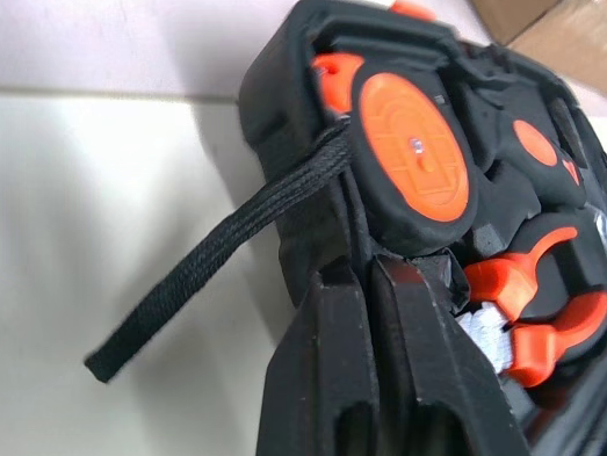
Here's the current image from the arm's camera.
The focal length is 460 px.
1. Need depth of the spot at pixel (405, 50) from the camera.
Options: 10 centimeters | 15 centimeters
15 centimeters
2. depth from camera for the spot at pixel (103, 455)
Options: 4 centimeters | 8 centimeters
8 centimeters
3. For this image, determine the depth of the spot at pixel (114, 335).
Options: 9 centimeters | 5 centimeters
9 centimeters
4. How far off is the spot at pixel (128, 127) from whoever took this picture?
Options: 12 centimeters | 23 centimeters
12 centimeters
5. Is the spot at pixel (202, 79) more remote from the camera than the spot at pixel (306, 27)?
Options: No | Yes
Yes
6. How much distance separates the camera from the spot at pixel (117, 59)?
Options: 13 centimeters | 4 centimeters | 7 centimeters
13 centimeters
